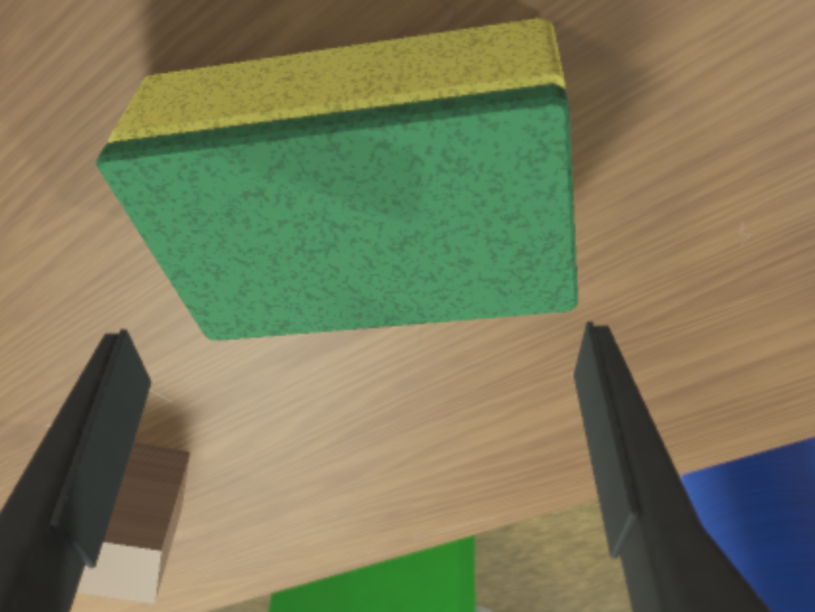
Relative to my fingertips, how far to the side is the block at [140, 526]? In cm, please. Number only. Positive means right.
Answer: -8.5
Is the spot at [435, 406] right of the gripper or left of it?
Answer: right
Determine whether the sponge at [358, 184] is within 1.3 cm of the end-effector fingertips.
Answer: No.
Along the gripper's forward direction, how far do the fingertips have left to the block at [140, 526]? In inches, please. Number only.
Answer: 1.2
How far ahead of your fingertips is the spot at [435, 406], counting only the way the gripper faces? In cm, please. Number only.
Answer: 5.5
